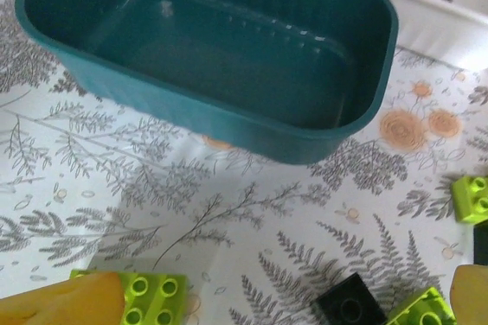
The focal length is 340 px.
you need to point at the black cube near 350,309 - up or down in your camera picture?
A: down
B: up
A
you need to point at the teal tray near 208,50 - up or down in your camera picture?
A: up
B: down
A
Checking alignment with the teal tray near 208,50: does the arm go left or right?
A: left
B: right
A
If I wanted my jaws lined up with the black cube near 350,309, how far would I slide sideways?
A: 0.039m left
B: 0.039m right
B
